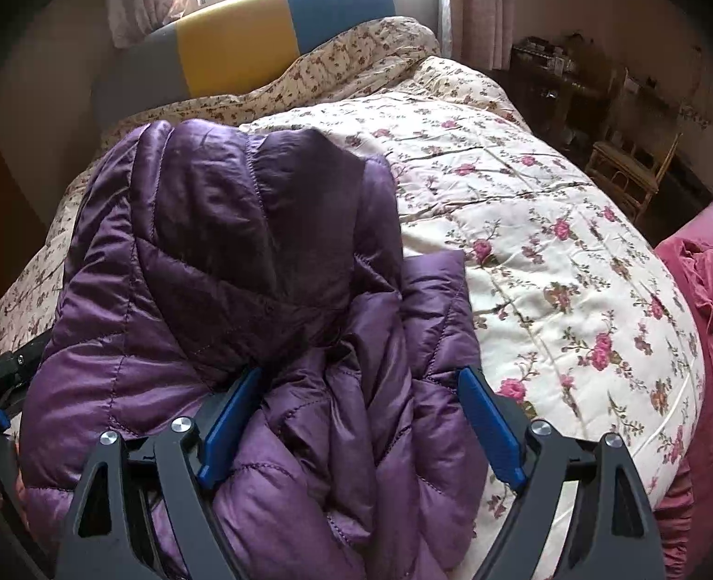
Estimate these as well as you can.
what depth is the cream floral quilt seen at [546, 227] at
Give it in centimeters. Return JSON.
=> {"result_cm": 20.7}
what depth is the puffy purple quilted jacket seen at [231, 273] at
Give it in centimeters. Return JSON.
=> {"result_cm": 9.8}
what depth is pixel [239, 101] at
Give it in centimeters. Return JSON.
=> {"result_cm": 64.9}
what depth is pixel [488, 113] at
Give it in centimeters. Return JSON.
=> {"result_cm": 35.4}
what depth is pixel [447, 290] at
Give it in centimeters. Return JSON.
=> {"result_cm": 14.1}
